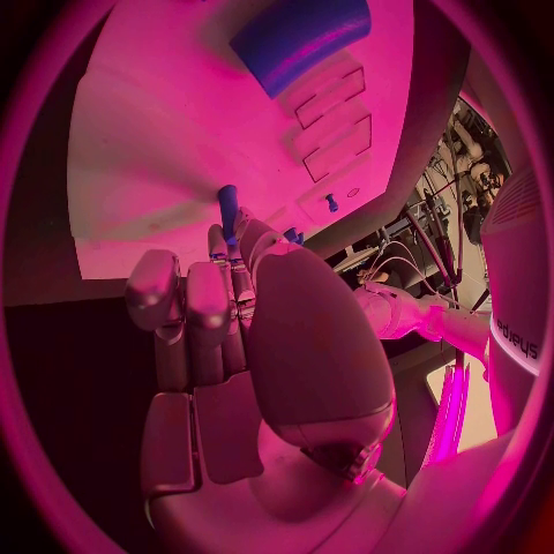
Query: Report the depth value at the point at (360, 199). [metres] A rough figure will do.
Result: approx. 0.25 m
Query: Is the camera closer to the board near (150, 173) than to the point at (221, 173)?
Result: yes
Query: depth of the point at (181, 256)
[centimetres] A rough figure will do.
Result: approx. 20 cm
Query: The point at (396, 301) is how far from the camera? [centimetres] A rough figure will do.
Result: approx. 30 cm
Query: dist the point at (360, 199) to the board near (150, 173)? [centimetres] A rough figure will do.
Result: approx. 31 cm
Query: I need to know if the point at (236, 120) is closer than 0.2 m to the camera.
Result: yes
